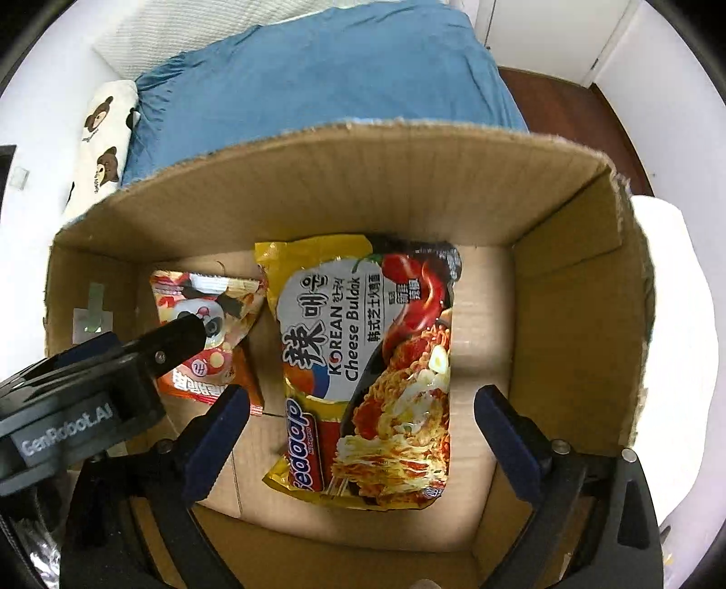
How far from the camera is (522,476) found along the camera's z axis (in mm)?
62

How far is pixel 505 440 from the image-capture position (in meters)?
0.077

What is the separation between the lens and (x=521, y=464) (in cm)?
6.4
